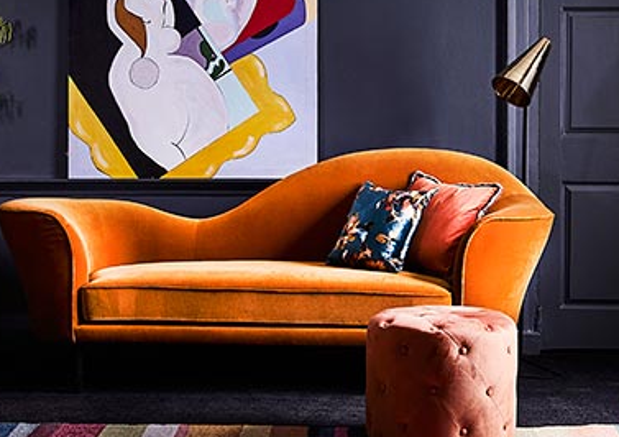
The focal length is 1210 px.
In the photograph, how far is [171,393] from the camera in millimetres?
4674

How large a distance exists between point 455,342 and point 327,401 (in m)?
1.02

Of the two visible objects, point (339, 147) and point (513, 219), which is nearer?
point (513, 219)

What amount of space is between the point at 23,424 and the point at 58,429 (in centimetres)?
15

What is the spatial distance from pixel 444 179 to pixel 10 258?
6.91 ft

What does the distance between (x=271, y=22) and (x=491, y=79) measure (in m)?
1.07

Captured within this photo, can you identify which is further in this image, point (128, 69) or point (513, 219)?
point (128, 69)

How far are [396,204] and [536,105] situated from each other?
112cm

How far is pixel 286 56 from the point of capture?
18.4 feet

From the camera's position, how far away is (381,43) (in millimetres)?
5644

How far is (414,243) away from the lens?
4.86 metres

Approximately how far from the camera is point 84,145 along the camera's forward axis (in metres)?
5.63

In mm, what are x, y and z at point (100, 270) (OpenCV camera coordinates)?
(-839, 207, 4848)

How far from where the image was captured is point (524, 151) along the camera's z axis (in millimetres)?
5650

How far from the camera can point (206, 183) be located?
5.61 meters

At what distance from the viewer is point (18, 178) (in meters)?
5.68

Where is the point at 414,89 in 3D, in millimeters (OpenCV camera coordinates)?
(493, -606, 5660)

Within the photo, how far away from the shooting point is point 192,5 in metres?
5.58

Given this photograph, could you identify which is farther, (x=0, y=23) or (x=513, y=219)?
(x=0, y=23)

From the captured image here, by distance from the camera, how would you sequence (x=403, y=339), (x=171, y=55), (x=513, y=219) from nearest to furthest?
(x=403, y=339)
(x=513, y=219)
(x=171, y=55)

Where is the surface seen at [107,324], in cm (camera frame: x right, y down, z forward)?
(-77, 40, 461)

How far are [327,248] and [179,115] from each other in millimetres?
961

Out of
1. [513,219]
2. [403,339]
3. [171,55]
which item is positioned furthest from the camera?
[171,55]
